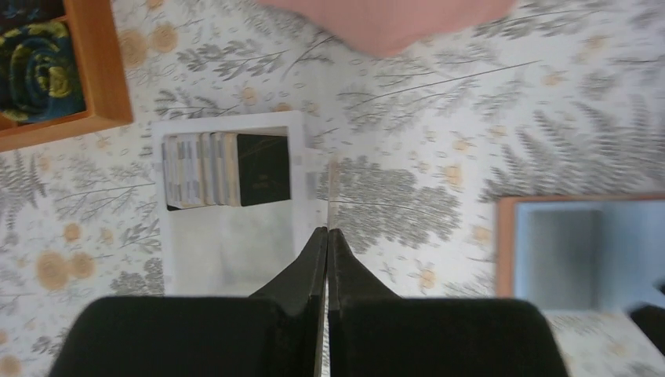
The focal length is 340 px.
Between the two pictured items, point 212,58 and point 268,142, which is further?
point 212,58

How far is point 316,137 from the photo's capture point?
31.4 centimetres

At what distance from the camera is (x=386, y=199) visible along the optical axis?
30.8 cm

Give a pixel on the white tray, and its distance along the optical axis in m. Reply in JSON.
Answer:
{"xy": [228, 251], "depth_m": 0.340}

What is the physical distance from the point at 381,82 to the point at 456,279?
0.621 feet

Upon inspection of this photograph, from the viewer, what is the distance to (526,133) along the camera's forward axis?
28.3 cm

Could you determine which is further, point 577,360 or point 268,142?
point 577,360

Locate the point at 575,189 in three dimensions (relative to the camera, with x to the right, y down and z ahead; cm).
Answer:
(20.4, -0.2, 28.1)

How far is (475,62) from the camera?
0.934 ft

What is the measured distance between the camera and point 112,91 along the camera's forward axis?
32.2 centimetres

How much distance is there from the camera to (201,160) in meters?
0.250

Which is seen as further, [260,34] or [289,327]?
[260,34]

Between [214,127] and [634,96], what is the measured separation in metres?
0.330

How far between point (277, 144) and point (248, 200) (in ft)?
0.161

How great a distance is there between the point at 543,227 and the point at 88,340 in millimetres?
315

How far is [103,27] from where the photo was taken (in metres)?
0.324

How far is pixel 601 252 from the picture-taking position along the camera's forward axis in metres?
0.271

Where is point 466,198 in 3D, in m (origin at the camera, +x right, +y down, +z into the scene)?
(0.116, 0.006, 0.296)

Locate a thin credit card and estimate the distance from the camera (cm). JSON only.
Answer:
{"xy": [332, 188], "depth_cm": 31.6}
